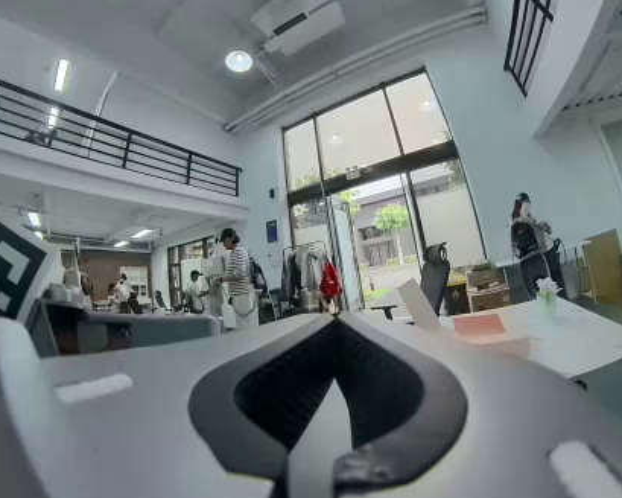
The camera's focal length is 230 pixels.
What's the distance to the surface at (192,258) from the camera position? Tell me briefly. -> The camera is 661 centimetres from the surface at (192,258).
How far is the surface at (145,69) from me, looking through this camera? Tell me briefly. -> Maybe 307 centimetres.
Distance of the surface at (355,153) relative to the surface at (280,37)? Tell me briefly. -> That's roughly 246 centimetres.
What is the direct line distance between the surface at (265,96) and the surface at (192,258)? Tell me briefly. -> About 494 centimetres.
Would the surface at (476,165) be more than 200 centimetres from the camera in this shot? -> yes
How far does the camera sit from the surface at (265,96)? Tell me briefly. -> That's 436 centimetres.
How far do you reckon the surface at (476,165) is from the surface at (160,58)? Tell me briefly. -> My estimate is 607 centimetres.
